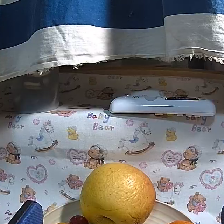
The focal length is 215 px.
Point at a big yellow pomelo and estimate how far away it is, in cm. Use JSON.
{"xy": [117, 197], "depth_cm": 22.2}
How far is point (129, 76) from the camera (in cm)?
40.3
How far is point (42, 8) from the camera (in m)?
0.194
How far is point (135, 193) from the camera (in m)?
0.229
